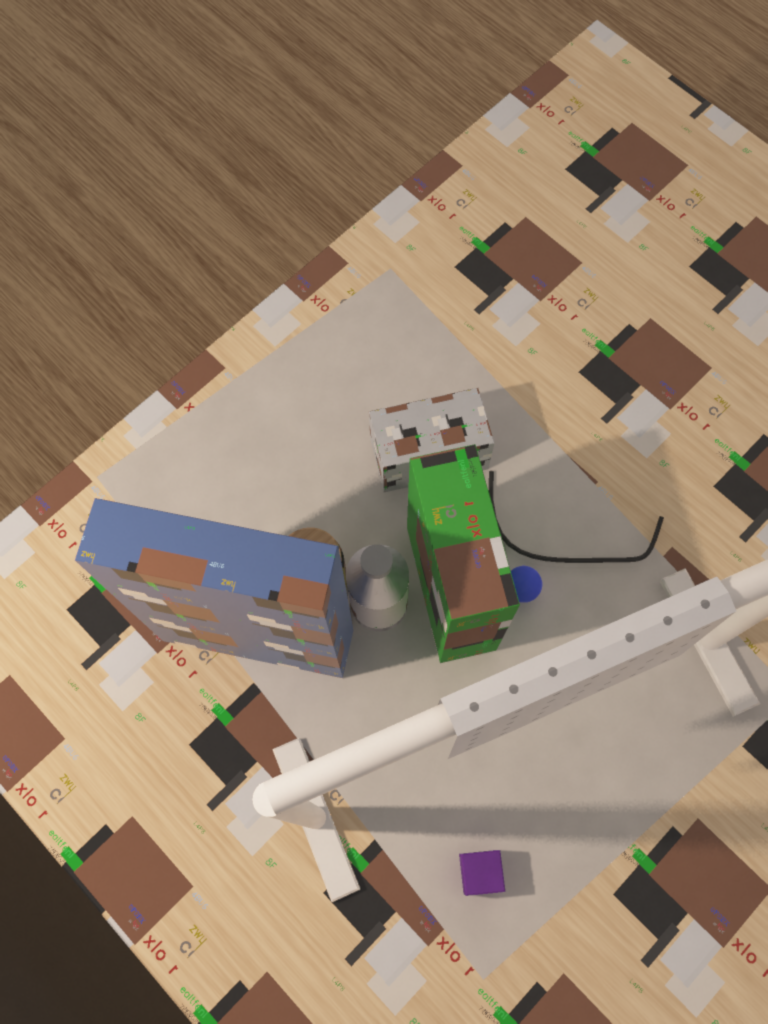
front-most of point column 633, row 598, the box at column 459, row 553 = box at column 459, row 553
front-most of the bottle at column 378, row 587, point column 266, row 596 = point column 266, row 596
front-most of point column 166, row 134, the cube at column 482, row 872 = cube at column 482, row 872
point column 275, row 637 camera range (centimetres) = 90.5
d(point column 411, row 480, point column 266, row 596) (centimetres) = 23.4
point column 214, row 646 depth estimate (centimetres) = 102.8
camera-to-point column 411, row 480 distance (centimetres) = 93.8
